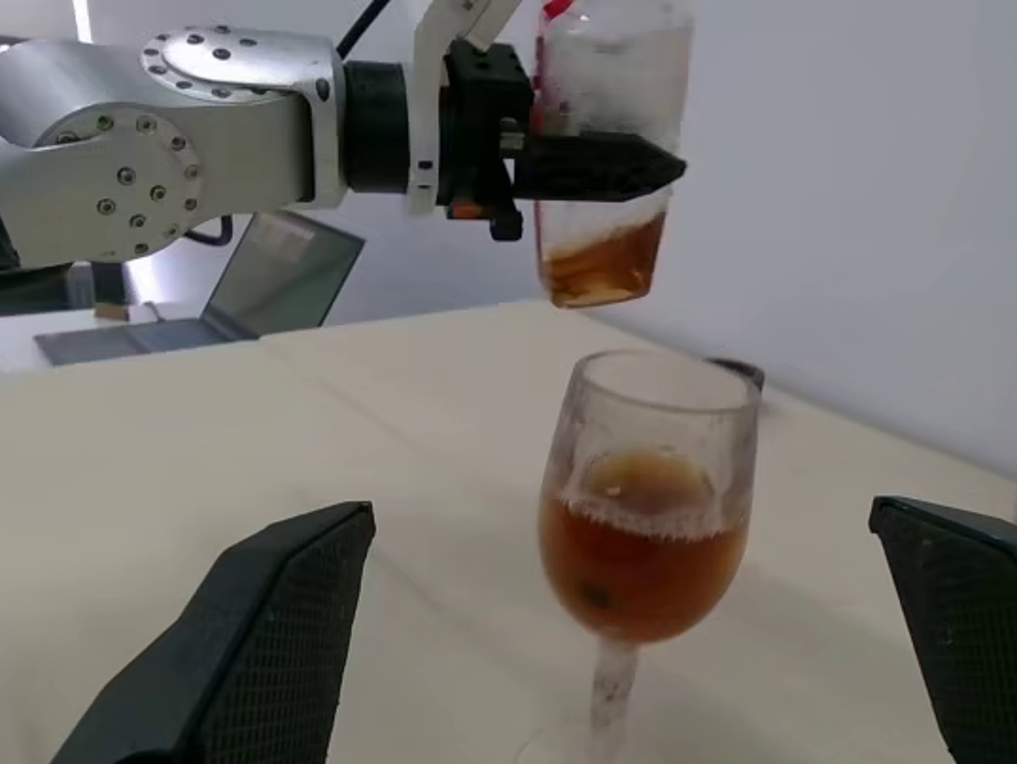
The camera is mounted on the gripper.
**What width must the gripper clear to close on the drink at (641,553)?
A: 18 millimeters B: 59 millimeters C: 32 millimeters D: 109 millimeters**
B

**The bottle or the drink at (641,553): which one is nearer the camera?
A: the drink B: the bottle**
A

